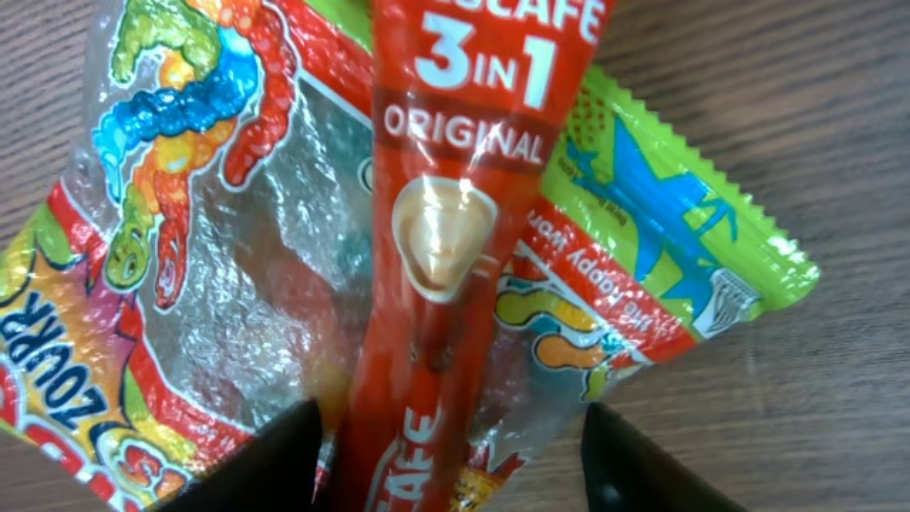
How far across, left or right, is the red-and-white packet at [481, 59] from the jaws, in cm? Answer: 0.4 right
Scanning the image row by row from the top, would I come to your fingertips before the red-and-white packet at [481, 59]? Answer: no
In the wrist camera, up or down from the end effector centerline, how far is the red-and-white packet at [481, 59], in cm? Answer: 6.9 up
